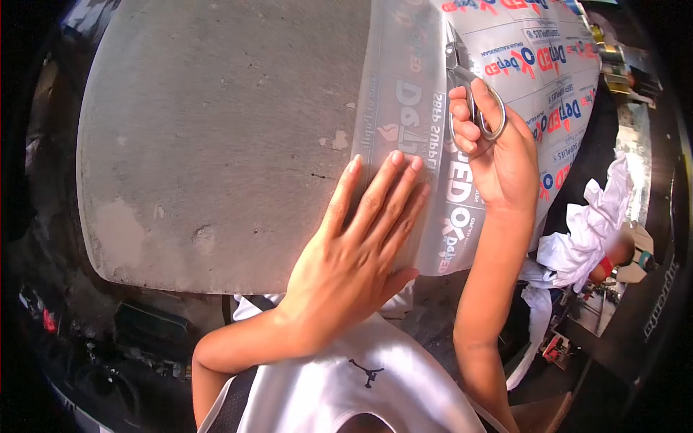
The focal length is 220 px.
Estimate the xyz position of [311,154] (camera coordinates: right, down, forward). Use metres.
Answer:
(-0.030, -0.049, 0.185)

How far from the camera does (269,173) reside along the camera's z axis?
0.583 ft

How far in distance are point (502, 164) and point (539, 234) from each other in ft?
1.414

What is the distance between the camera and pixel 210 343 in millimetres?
227

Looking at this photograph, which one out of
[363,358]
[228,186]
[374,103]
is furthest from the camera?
[363,358]

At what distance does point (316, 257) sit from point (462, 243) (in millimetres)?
191

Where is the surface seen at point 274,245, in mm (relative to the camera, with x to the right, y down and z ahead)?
(-66, 31, 194)

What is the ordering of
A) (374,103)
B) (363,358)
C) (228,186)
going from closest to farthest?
(228,186) < (374,103) < (363,358)

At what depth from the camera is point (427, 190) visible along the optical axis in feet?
0.736

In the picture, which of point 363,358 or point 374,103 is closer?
point 374,103

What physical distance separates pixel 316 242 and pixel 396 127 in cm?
13.2

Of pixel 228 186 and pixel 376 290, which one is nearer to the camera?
pixel 228 186

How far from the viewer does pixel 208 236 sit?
0.170 meters

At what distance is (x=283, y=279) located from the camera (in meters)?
0.205

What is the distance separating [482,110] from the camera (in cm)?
16.2

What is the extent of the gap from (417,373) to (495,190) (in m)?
0.251

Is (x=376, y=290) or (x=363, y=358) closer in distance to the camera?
(x=376, y=290)

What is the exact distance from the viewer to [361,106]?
186 mm

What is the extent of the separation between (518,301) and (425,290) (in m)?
0.622

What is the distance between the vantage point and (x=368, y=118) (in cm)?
19.2

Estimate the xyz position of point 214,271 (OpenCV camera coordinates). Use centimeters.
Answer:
(-12.6, 5.6, 17.9)

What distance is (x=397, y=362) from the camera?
0.845ft

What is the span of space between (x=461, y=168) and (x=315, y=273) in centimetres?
20.3
